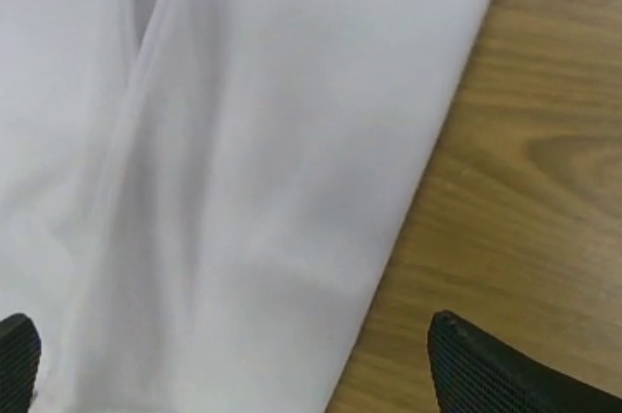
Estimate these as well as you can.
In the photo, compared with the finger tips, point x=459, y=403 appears lower.
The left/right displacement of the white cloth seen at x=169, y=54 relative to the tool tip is 2 centimeters left.
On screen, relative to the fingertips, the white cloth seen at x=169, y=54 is higher.
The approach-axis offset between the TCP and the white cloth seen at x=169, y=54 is 10 centimeters.
